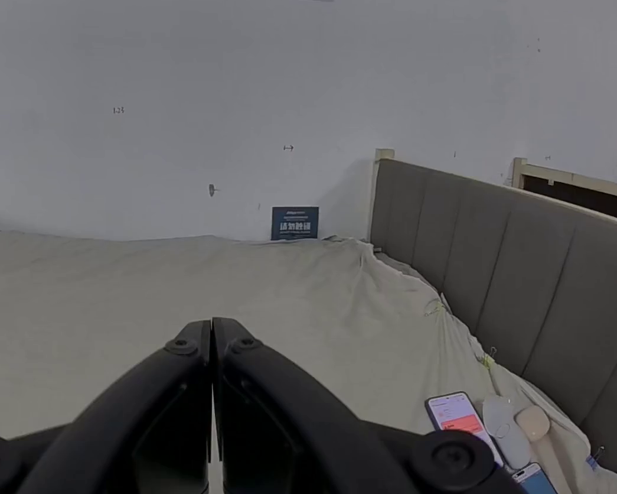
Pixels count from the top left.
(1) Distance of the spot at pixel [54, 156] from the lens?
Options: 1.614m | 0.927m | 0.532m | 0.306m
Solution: 0.927m
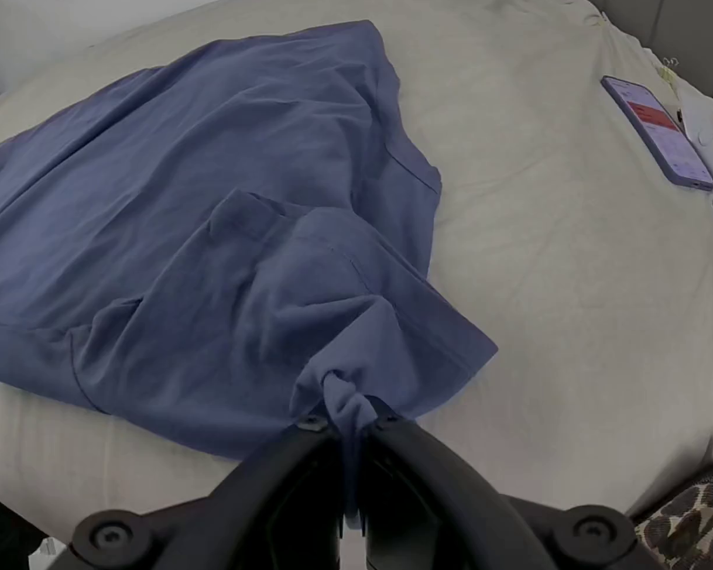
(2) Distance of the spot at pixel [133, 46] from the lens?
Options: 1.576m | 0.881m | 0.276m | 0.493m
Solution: 0.493m
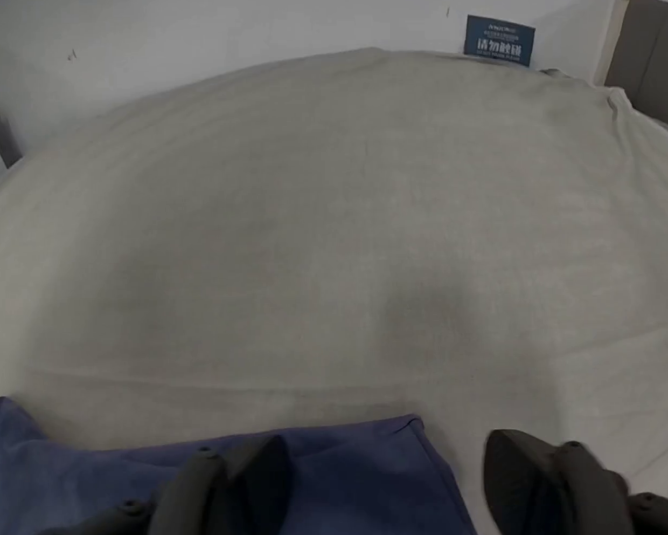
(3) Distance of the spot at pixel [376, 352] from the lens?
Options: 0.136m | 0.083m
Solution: 0.136m
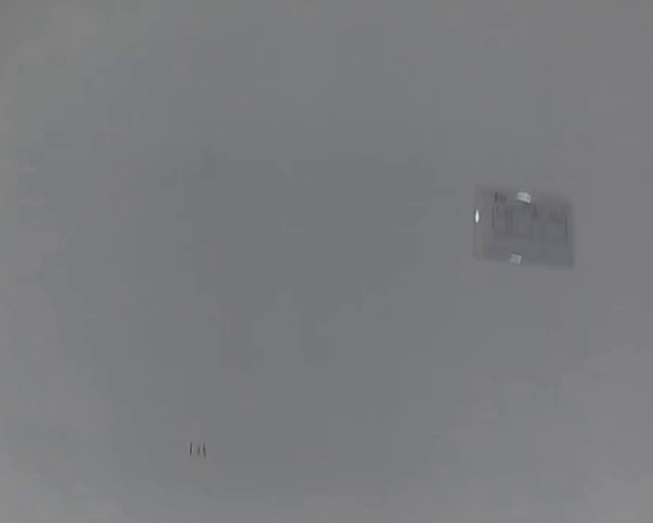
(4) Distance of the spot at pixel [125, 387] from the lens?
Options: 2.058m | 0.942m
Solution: 0.942m
